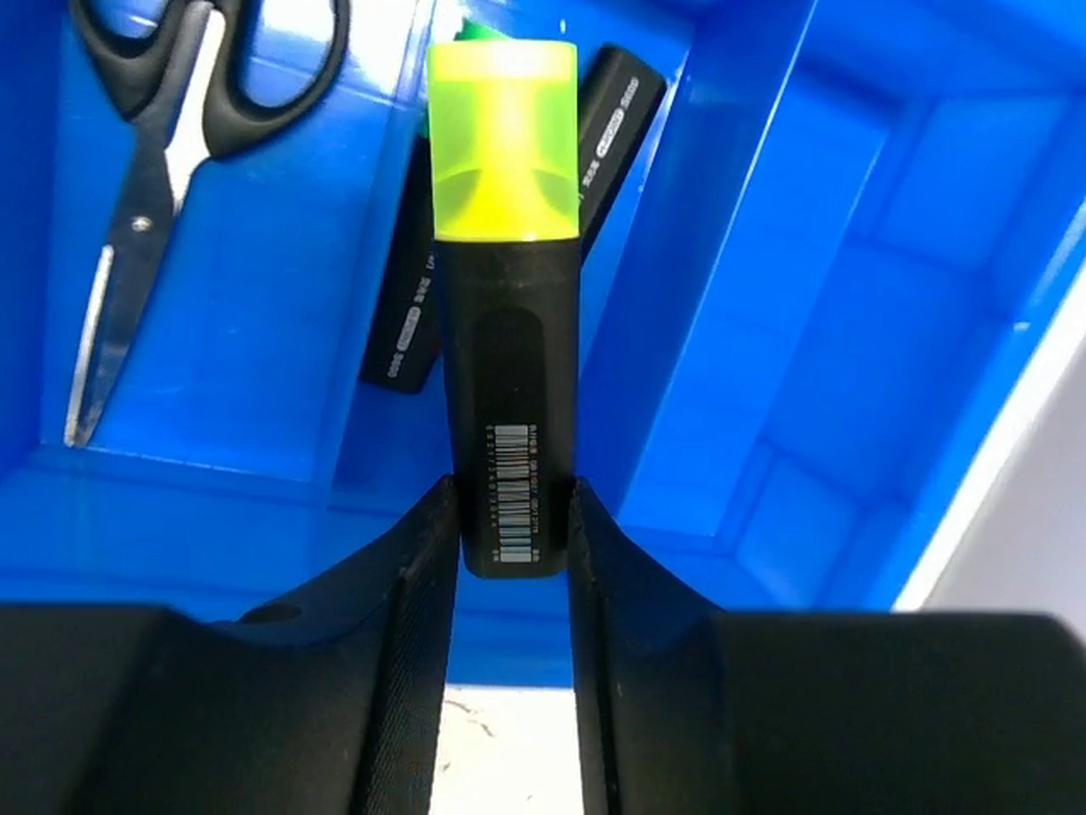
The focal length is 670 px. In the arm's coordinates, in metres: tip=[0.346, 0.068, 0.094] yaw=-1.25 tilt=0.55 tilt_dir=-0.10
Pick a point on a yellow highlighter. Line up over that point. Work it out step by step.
Yellow highlighter: pixel (504, 255)
Spot straight below the gripper: (515, 491)
Gap right in the image ≈ -0.004 m
Gap up in the image ≈ 0.054 m
Image right, in the arm's axes = (cos(yaw), sin(yaw)) = (cos(-1.25), sin(-1.25)) = (0.315, -0.949)
Image up, in the arm's axes = (-sin(yaw), cos(yaw)) = (0.949, 0.315)
Move = gap right * image right + gap up * image up = -0.004 * (0.315, -0.949) + 0.054 * (0.949, 0.315) = (0.050, 0.021) m
New position = tip + move = (0.346, 0.068) + (0.050, 0.021) = (0.396, 0.089) m
Length of the move = sqrt(0.050^2 + 0.021^2) = 0.054 m
Lined up to begin with (within 0.02 m)? 0.054 >= 0.02, so no
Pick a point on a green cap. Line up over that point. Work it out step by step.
Green cap: pixel (482, 28)
Spot straight below the gripper: (515, 491)
Gap right in the image ≈ 0.006 m (measured in the arm's xy plane; from this camera angle, the point appears left of the landing spot)
Gap up in the image ≈ 0.100 m
Image right, in the arm's axes = (cos(yaw), sin(yaw)) = (cos(-1.25), sin(-1.25)) = (0.315, -0.949)
Image up, in the arm's axes = (-sin(yaw), cos(yaw)) = (0.949, 0.315)
Move = gap right * image right + gap up * image up = 0.006 * (0.315, -0.949) + 0.100 * (0.949, 0.315) = (0.097, 0.026) m
New position = tip + move = (0.346, 0.068) + (0.097, 0.026) = (0.443, 0.094) m
Length of the move = sqrt(0.097^2 + 0.026^2) = 0.100 m
Lined up to begin with (within 0.02 m)? 0.100 >= 0.02, so no
